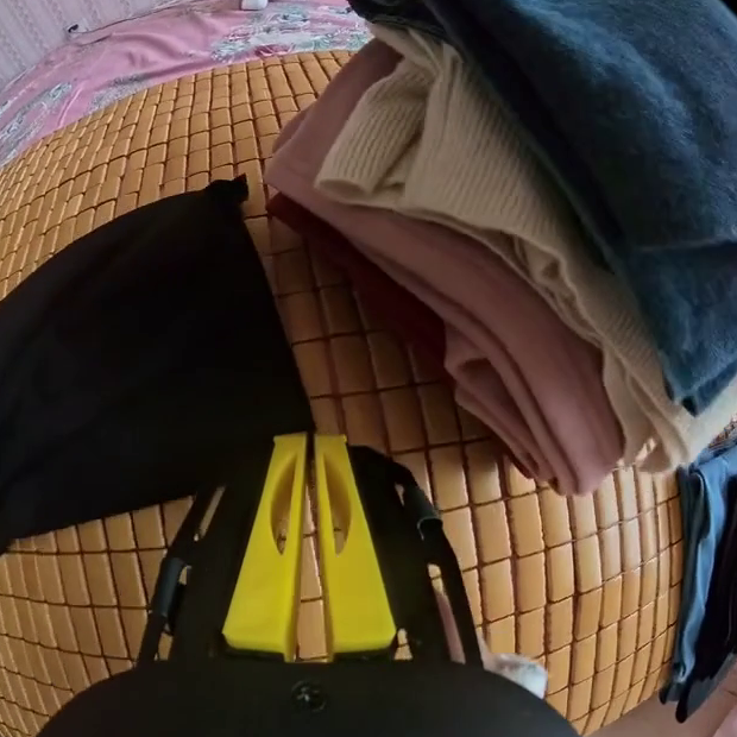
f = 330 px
From the camera, how far is the surface at 231,182 (centimeters)? 24.5 cm
How far off is the surface at 546,415 from whoever took this picture (centimeters)? 10.6 cm
What's the camera's distance to the surface at 39,558 (centimeters)? 13.2 cm
If you measured straight from the surface at 328,341 to the surface at 447,505 with a ruler, what would you get (centimeters)? 12.1 cm
What's the depth of the surface at 447,505 in this frame (centimeters)? 18.2 cm
Less than 10 cm between the lens and the surface at 328,341? No
